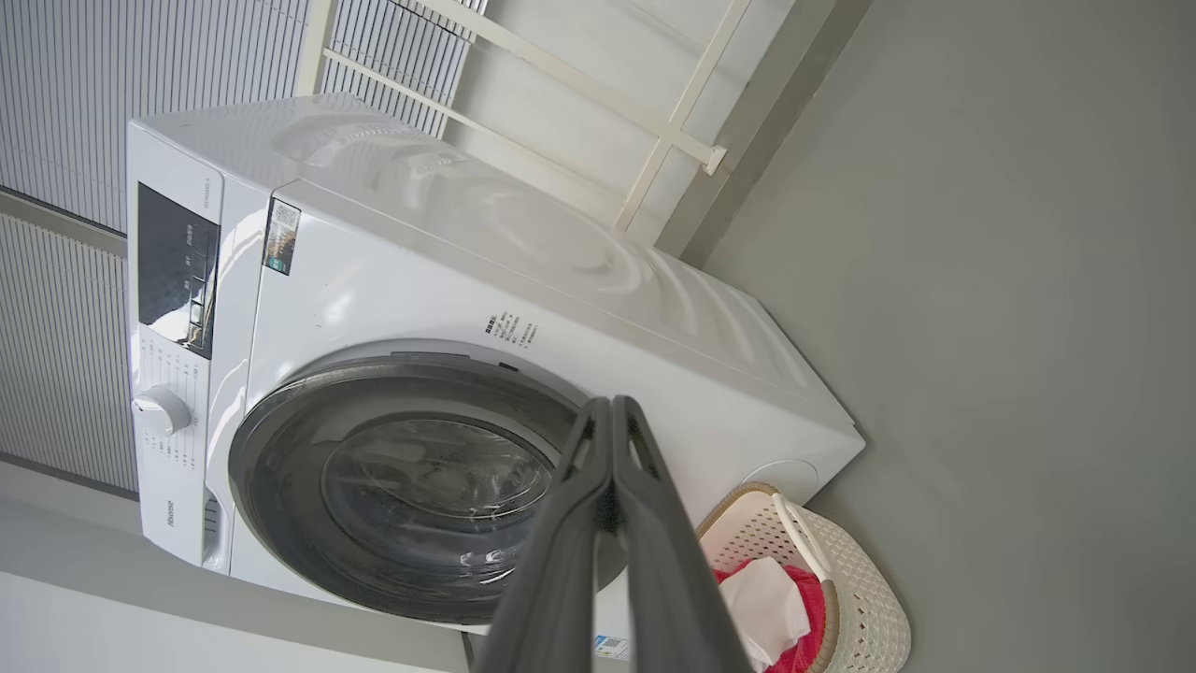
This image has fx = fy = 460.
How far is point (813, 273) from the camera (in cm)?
79.8
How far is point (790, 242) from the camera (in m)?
0.901
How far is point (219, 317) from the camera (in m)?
0.447
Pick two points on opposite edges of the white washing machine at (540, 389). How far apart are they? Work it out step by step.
True size: about 81.9 cm
Opposite edges: (129, 307), (855, 452)
Size in the image = sqrt((855 - 129)^2 + (452 - 307)^2) = 740 px
